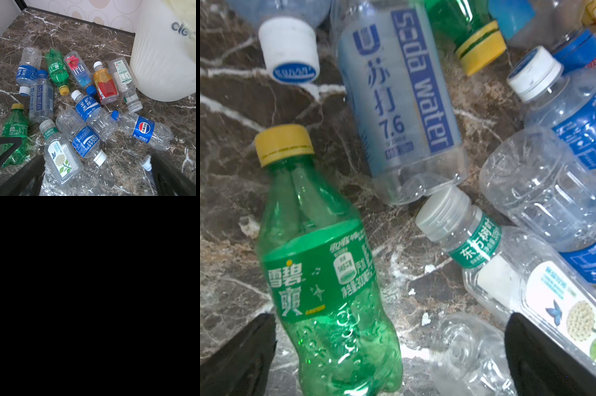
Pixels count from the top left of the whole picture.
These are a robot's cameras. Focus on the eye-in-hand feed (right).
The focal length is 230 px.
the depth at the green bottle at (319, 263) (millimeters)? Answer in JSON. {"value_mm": 113}
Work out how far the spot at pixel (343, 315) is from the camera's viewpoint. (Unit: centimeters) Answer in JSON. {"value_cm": 11.8}
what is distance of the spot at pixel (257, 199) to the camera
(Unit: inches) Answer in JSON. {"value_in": 6.2}
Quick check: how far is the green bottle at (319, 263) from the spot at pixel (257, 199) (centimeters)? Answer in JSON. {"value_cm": 8.1}
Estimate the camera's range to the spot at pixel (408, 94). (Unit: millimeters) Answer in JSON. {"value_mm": 128}
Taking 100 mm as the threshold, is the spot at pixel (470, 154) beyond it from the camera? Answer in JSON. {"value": true}
